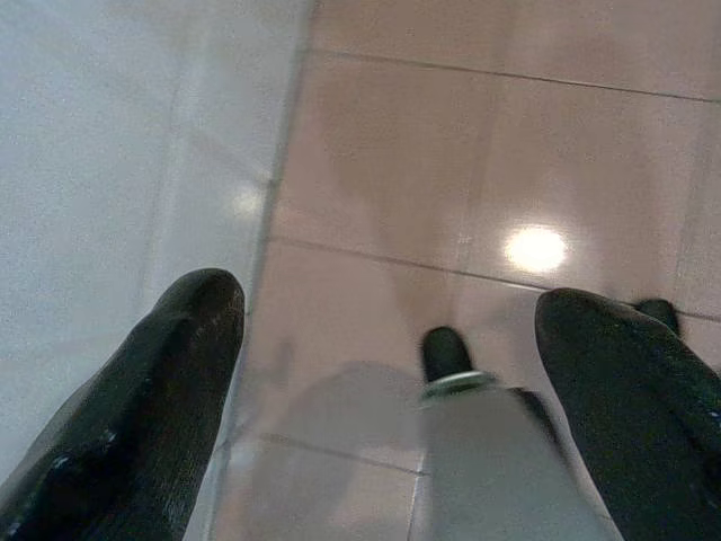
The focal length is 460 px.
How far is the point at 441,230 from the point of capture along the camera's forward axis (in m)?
0.666

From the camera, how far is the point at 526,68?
0.654 meters

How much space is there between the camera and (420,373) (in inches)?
26.38

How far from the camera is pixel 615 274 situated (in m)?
0.630

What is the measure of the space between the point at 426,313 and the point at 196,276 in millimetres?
593

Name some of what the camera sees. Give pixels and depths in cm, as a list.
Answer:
- white tiled wall (125,158): 37.6 cm

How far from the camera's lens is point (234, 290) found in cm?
9.7

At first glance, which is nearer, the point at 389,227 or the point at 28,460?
the point at 28,460

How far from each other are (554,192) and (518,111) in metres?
0.127

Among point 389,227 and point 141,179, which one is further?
point 389,227

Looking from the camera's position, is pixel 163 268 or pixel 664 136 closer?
pixel 163 268

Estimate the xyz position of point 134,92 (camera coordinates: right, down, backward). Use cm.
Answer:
(-18.6, -14.4, -37.2)

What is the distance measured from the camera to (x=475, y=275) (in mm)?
658

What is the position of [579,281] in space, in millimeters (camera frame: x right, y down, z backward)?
(301, 16, -637)

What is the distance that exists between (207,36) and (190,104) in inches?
2.82

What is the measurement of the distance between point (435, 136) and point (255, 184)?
0.879 feet

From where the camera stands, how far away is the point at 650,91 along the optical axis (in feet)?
2.065

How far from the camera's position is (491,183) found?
0.657m
